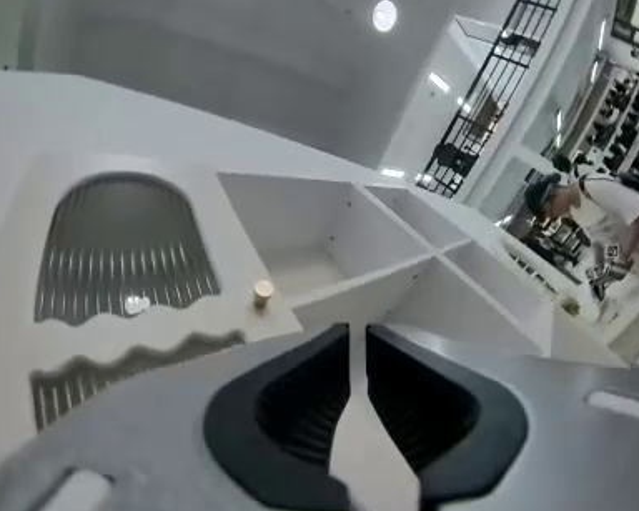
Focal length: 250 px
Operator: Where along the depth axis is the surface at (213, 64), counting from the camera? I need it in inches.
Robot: Approximately 135.0 in
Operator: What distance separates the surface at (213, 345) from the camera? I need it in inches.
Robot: Approximately 8.9 in
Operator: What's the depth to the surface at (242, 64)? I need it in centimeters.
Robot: Approximately 362.5 cm
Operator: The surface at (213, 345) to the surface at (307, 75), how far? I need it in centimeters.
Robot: Approximately 541.2 cm
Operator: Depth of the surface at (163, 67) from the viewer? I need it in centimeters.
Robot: Approximately 311.2 cm
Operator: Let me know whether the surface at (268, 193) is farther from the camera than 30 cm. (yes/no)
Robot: Yes
